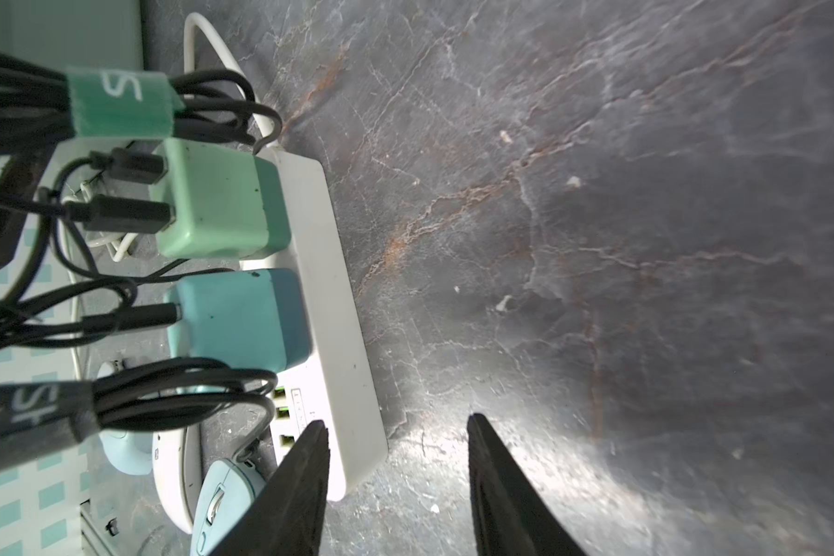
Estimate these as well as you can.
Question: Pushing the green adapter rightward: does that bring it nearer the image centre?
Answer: Yes

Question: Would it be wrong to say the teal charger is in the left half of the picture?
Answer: No

